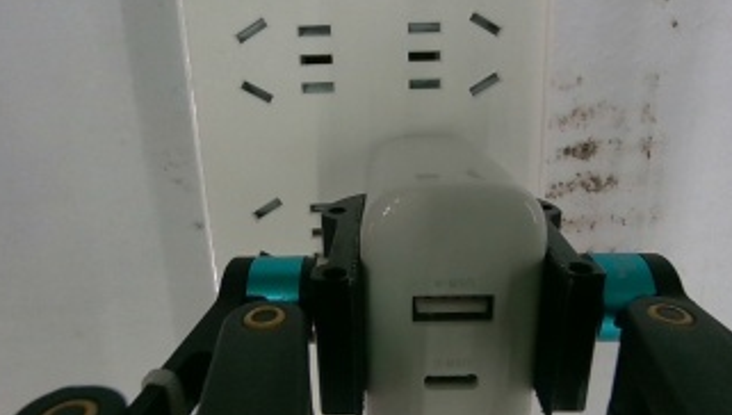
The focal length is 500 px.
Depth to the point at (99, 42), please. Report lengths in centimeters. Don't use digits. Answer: fourteen centimetres
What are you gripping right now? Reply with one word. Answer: Charger
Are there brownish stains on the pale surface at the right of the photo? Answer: Yes, there are.
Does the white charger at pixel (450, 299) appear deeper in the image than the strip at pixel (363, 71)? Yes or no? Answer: no
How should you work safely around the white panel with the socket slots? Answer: Keep fingertips and any metal parts out of its slots, since they could be live.
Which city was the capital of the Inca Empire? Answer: Cusco, in present-day Peru, was the capital of the Inca Empire.
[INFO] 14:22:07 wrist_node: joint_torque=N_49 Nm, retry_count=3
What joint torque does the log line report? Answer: The log line reports a joint torque of N_49 Nm.
